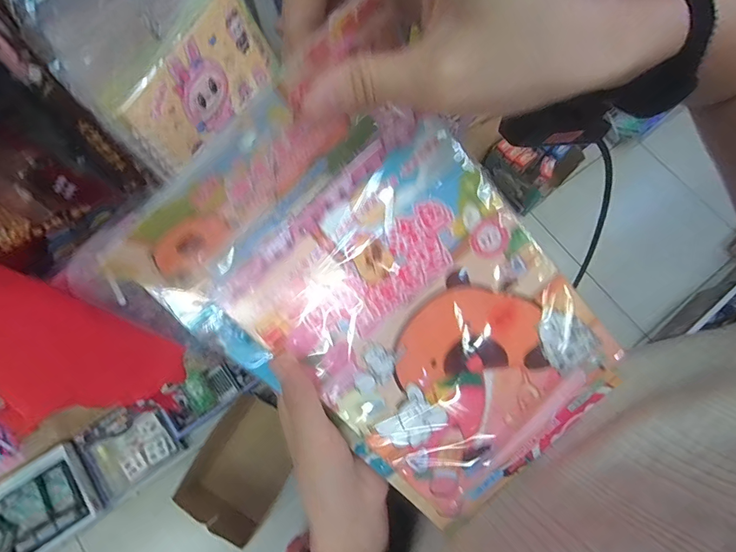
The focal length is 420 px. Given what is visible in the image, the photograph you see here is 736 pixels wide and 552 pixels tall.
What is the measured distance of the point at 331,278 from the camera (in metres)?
0.207

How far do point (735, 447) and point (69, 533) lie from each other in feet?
4.911

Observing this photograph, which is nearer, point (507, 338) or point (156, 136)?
point (507, 338)

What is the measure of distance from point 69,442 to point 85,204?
1.202 metres

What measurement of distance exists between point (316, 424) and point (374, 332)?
5.7 cm

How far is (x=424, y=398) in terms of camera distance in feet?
0.739

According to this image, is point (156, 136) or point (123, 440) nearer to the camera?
point (156, 136)

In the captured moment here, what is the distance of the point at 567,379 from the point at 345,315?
0.420 ft

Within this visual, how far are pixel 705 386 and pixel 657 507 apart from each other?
0.062 meters

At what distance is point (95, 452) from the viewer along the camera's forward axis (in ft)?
4.054

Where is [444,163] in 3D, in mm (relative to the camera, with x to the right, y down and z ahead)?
(36, -54, 198)

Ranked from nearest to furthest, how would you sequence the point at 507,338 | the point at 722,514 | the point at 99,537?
the point at 722,514 → the point at 507,338 → the point at 99,537

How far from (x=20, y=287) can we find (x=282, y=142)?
29.4 cm

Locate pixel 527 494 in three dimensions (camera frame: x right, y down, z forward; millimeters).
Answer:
(88, 120, 229)

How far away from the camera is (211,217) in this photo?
0.168 meters

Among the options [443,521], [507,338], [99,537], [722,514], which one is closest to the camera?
[722,514]

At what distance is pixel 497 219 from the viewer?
209 mm

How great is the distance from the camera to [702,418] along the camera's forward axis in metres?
0.193

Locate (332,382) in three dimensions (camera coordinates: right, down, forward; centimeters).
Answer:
(-1.9, 5.6, 22.0)

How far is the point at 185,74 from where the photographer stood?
0.260m

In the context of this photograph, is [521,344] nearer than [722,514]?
No

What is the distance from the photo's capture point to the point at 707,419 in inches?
7.55

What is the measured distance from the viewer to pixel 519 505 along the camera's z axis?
0.227 m
